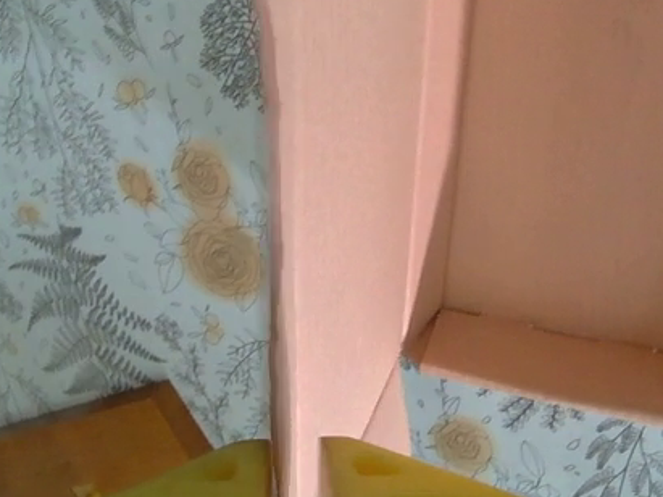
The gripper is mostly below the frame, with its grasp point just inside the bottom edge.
**Question:** I need to know whether the box at (576, 152) is less than 10 cm from the hand's fingertips.
**Answer:** No.

